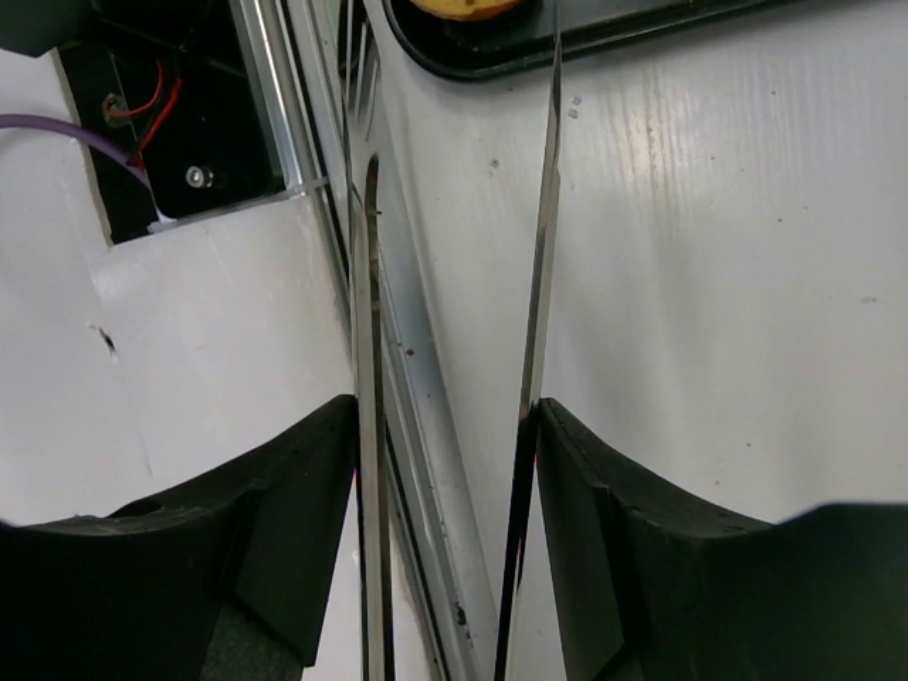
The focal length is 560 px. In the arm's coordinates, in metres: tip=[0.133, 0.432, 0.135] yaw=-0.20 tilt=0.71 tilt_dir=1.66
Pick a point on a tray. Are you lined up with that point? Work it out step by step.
Tray: at (461, 50)
Spot straight below the gripper: (515, 331)
Offset right in the image ≈ -0.022 m
Offset up in the image ≈ 0.120 m
Image right, in the arm's axes = (cos(yaw), sin(yaw)) = (cos(-0.20), sin(-0.20)) = (0.980, -0.199)
Image up, in the arm's axes = (-sin(yaw), cos(yaw)) = (0.199, 0.980)
Move = offset right × image right + offset up × image up = -0.022 × (0.980, -0.199) + 0.120 × (0.199, 0.980) = (0.002, 0.122) m
Target = tip + move = (0.133, 0.432) + (0.002, 0.122) = (0.135, 0.554) m
Length of the move = √(0.002² + 0.122²) = 0.122 m
Lined up (within 0.02 m)? 0.122 ≥ 0.02, so no
